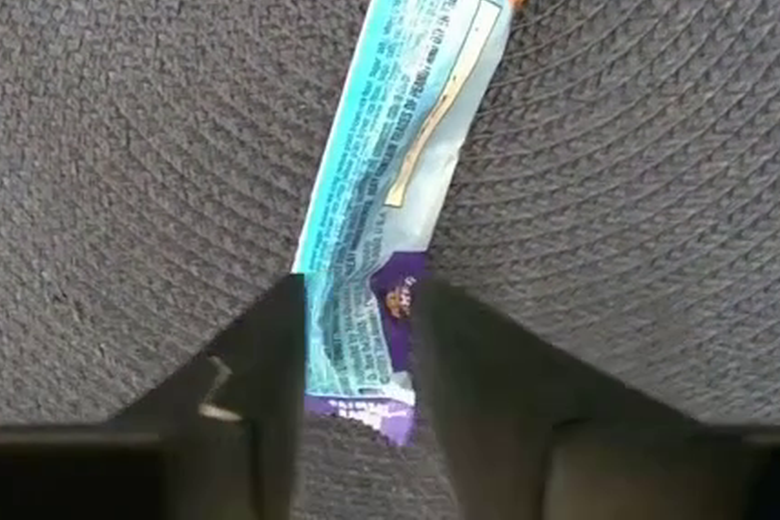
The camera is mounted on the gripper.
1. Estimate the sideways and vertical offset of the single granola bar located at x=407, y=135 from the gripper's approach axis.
Move 0.4 in to the right and 1.0 in up.
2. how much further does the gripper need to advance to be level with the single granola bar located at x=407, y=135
Looks like 0.7 in.
